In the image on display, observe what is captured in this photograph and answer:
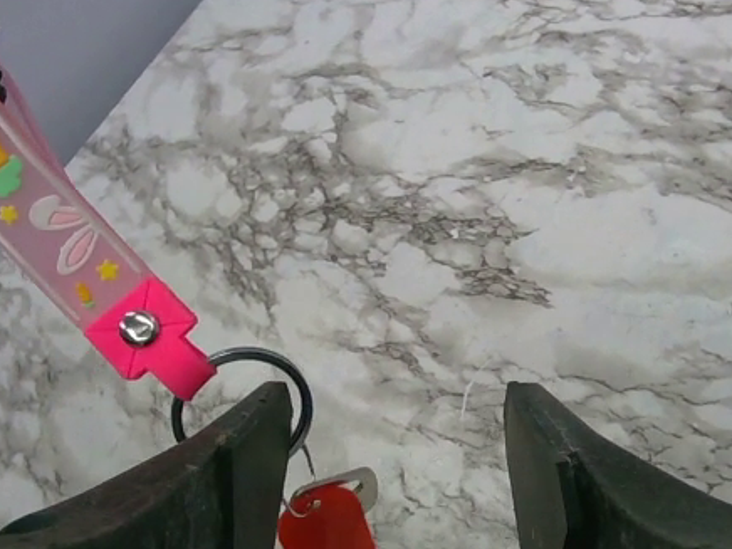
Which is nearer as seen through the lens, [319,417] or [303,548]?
[303,548]

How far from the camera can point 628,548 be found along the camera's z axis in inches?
2.50

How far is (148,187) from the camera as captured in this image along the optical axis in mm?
639

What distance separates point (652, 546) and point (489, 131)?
1.486 feet

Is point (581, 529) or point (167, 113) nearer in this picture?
point (581, 529)

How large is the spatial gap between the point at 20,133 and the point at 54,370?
0.484 metres

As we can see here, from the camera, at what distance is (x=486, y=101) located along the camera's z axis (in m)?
0.503

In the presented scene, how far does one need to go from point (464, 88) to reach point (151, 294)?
0.427 m

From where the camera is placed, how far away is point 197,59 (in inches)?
28.10

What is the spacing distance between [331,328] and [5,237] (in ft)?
1.090

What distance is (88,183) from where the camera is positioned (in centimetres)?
68.8

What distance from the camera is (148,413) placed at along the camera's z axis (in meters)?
0.497

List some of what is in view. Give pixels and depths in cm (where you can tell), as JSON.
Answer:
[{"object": "red-headed key", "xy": [328, 546], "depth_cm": 16.8}, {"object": "keyring", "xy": [242, 386]}]

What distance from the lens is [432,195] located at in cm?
48.0

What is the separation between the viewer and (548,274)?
0.406 meters

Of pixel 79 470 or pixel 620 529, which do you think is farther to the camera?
pixel 79 470

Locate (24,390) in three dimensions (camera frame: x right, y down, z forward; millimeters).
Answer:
(-285, 98, 574)

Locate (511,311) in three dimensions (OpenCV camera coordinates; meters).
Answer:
(0.091, 0.023, 0.405)
